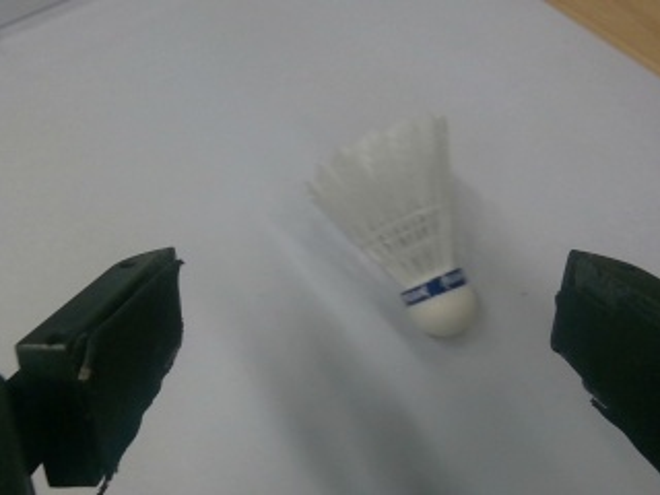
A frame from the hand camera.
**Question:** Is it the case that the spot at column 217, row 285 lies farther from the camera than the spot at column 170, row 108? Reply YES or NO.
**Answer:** NO

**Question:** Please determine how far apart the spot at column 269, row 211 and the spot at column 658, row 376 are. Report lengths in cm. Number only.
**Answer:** 17.0

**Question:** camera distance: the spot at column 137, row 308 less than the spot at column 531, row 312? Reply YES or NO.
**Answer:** YES

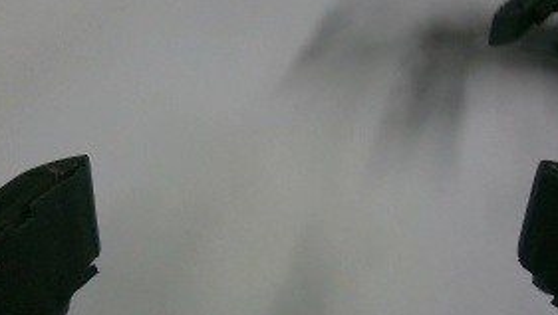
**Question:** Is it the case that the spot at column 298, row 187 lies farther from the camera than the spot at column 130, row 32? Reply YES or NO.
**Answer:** NO

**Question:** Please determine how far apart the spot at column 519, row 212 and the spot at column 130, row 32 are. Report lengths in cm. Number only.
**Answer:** 28.7

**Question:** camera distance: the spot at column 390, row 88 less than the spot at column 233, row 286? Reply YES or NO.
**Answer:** NO

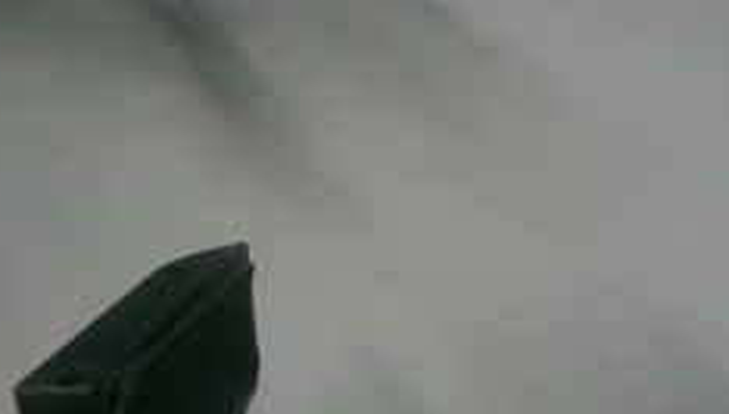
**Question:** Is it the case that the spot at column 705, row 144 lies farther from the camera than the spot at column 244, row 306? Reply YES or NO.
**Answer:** YES

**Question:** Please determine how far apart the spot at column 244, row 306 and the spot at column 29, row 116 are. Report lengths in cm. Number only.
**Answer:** 24.6

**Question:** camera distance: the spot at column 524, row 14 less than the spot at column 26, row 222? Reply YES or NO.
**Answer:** NO

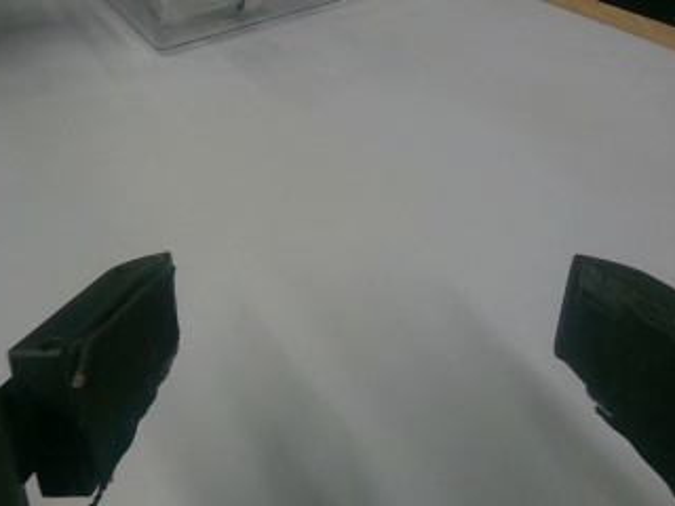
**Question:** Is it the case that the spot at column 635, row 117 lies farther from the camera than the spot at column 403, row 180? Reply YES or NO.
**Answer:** YES

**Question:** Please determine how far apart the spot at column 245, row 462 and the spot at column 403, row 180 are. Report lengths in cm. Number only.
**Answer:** 15.6

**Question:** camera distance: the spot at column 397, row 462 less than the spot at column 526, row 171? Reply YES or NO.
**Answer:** YES

